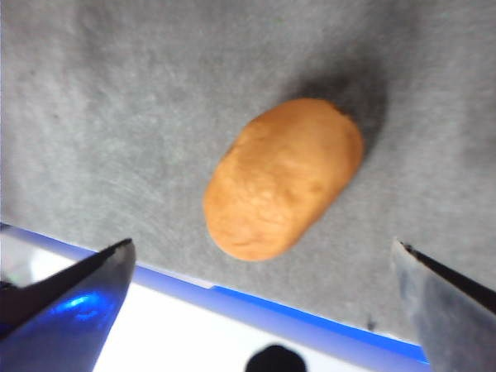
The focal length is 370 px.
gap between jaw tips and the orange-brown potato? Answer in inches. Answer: Around 1.6in.
